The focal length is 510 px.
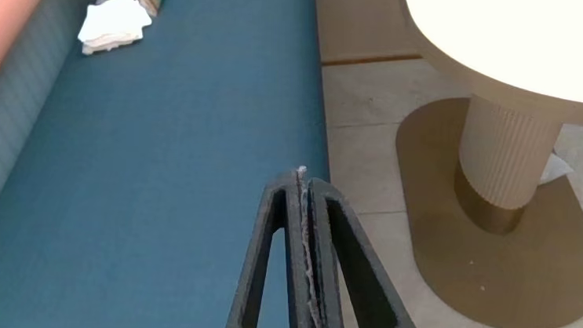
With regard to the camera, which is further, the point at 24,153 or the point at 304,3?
the point at 304,3

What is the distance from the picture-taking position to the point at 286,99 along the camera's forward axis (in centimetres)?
82.7

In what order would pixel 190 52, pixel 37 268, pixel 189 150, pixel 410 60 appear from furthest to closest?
pixel 410 60 → pixel 190 52 → pixel 189 150 → pixel 37 268

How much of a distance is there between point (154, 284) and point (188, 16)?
0.643 meters

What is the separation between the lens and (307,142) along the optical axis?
2.472 feet

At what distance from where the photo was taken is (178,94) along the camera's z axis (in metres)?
0.863

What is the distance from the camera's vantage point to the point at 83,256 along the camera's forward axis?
0.623 meters

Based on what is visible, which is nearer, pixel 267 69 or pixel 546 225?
pixel 267 69

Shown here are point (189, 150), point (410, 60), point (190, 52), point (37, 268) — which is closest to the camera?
point (37, 268)

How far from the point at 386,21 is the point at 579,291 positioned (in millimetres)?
921

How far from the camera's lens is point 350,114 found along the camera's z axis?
1.501 metres

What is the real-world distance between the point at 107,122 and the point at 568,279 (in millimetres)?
956

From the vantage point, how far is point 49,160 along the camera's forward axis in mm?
769

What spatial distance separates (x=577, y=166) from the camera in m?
1.301

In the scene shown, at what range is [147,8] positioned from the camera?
3.544 ft

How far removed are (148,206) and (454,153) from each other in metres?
0.911

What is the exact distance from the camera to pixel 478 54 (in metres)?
0.404

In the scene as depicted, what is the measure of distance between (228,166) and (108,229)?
0.187 metres

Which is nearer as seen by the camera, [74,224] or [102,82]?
[74,224]

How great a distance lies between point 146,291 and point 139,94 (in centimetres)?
40.9

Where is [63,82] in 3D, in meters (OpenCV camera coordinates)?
(-0.422, -0.149, 0.924)

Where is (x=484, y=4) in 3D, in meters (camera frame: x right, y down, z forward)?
(0.161, -0.133, 0.456)

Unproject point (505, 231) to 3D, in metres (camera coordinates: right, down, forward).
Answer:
(0.472, 0.151, 1.161)
